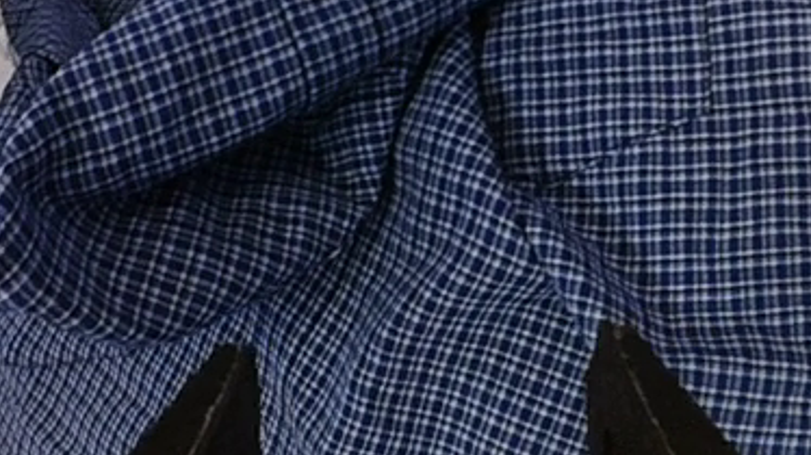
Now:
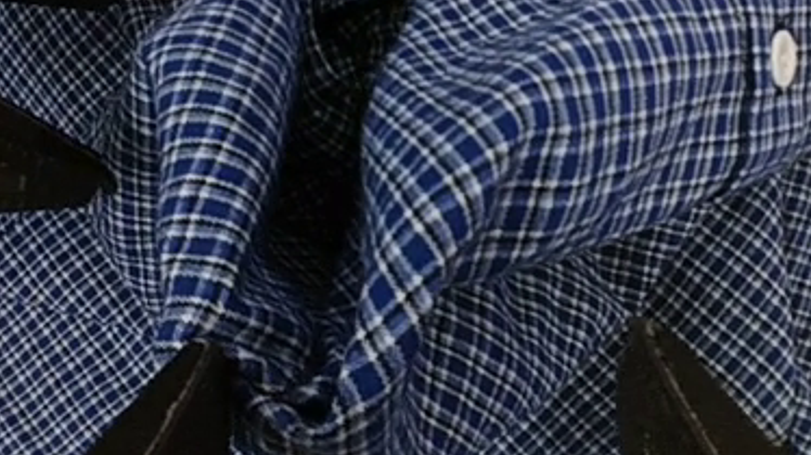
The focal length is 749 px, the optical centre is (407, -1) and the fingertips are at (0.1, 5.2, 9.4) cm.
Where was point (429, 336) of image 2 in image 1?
[118, 240]
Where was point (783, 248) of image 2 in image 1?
[496, 111]
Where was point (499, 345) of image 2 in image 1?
[213, 248]
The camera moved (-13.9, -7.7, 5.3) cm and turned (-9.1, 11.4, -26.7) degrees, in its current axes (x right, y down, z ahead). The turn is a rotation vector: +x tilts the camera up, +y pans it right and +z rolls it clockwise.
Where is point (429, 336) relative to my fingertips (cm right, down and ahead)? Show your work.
Match in image 1: (118, 240)
Lens distortion: too large to triangulate
Estimated depth ≈ 13.4 cm
Right of the camera ≈ 0.4 cm
Down from the camera ≈ 6.5 cm
From the fingertips = (right, down, depth) − fingertips = (0.4, 6.5, 13.4) − (0.1, 5.2, 9.4) = (0.3, 1.3, 4.0) cm
Between the fingers? no
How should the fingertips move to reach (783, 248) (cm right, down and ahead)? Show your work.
Match in image 1: (496, 111)
Lens distortion: too large to triangulate
Estimated depth ≈ 18.3 cm
Right of the camera ≈ 10.5 cm
Down from the camera ≈ 6.9 cm
From the fingertips = (right, down, depth) − fingertips = (10.5, 6.9, 18.3) − (0.1, 5.2, 9.4) = (10.4, 1.7, 8.9) cm
Between the fingers? no
